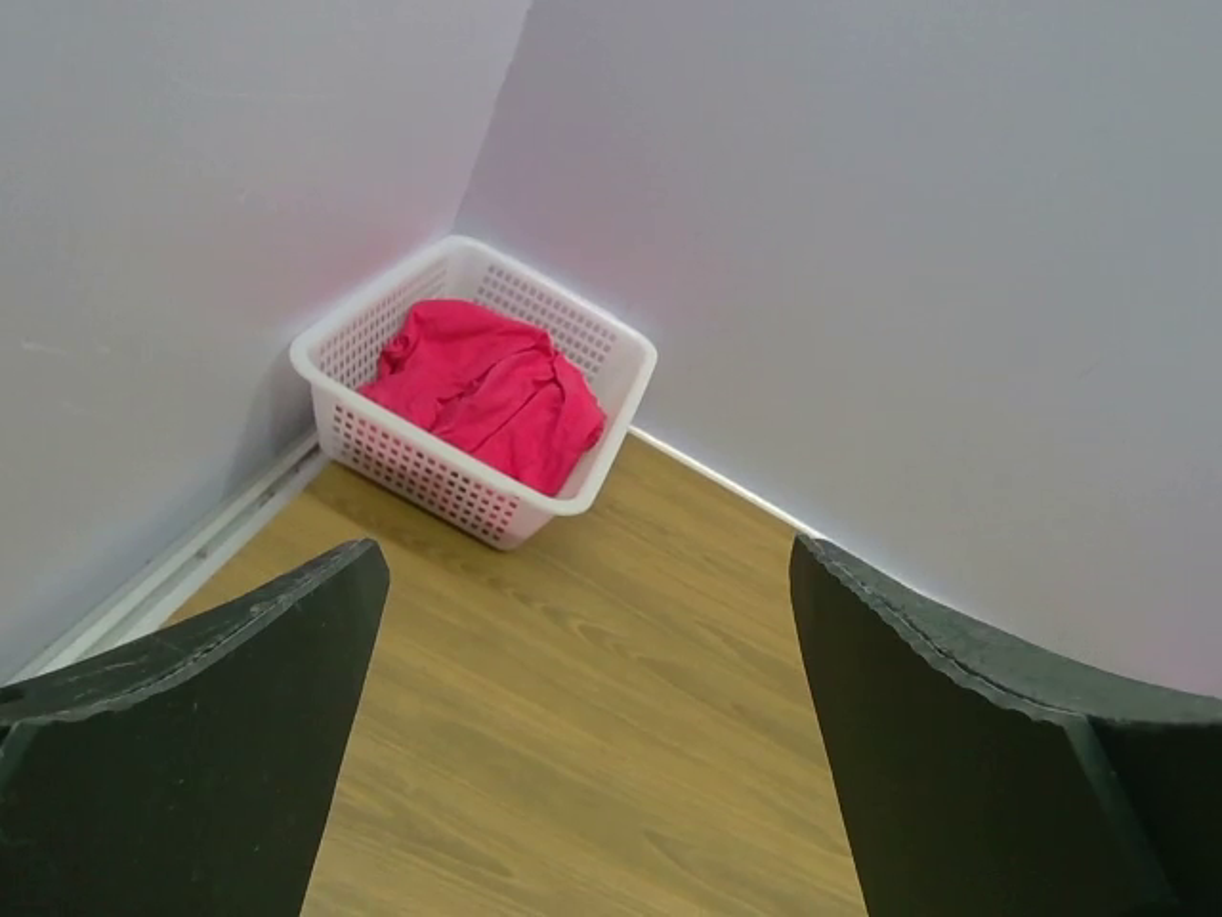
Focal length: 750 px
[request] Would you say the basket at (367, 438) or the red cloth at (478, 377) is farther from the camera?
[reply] red cloth
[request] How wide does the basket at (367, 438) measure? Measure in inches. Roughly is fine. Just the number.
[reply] 10
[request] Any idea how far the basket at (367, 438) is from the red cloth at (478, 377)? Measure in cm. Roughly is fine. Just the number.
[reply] 15
